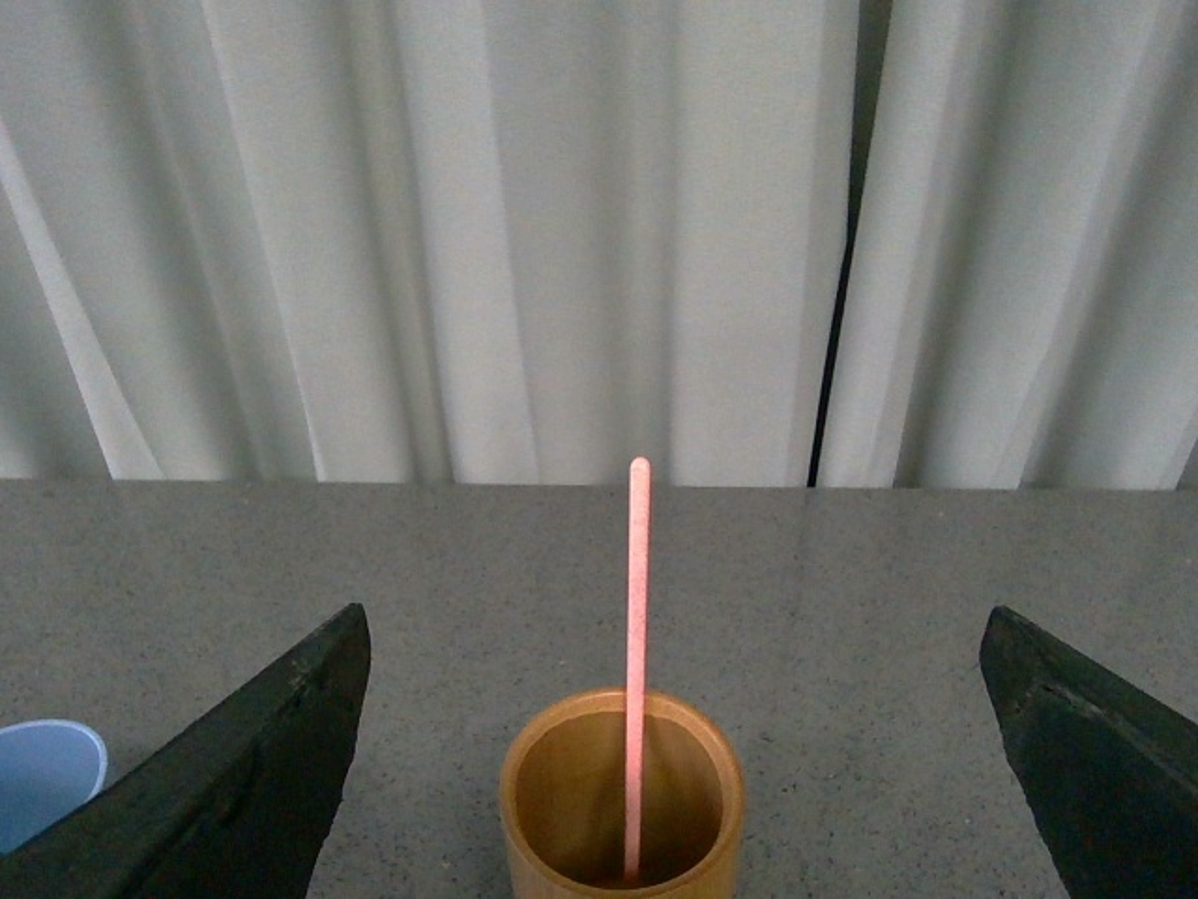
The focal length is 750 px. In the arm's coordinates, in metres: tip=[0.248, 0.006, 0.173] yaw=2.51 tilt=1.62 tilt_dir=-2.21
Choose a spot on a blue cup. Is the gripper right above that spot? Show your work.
Blue cup: pixel (51, 759)
Going straight down, the gripper lands: below the picture
Error right in the picture ≈ -0.232 m
Error up in the picture ≈ 0.130 m
Picture right, in the arm's axes = (cos(yaw), sin(yaw)) = (cos(2.51), sin(2.51)) = (-0.807, 0.590)
Picture up, in the arm's axes = (-sin(yaw), cos(yaw)) = (-0.590, -0.807)
Move = error right * picture right + error up * picture up = -0.232 * (-0.807, 0.590) + 0.130 * (-0.590, -0.807) = (0.111, -0.242) m
New position = tip + move = (0.248, 0.006) + (0.111, -0.242) = (0.359, -0.236) m
Length of the move = sqrt(0.111^2 + (-0.242)^2) = 0.266 m
Lined up (within 0.02 m)? 0.266 >= 0.02, so no
